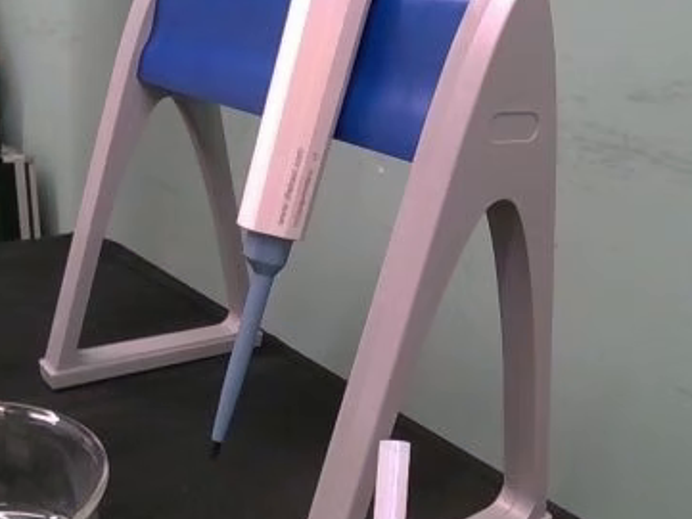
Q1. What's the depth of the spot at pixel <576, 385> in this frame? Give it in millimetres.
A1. It's roughly 726 mm from the lens.

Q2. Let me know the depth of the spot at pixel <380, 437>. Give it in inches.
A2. Depth: 11.3 in.

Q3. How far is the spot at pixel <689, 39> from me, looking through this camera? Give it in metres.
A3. Its depth is about 0.600 m.

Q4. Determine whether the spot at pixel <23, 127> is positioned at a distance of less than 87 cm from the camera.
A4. Nope

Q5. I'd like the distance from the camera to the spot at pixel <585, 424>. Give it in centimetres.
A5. The spot at pixel <585, 424> sits about 72.2 cm away.

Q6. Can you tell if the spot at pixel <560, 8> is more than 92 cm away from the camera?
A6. Nope

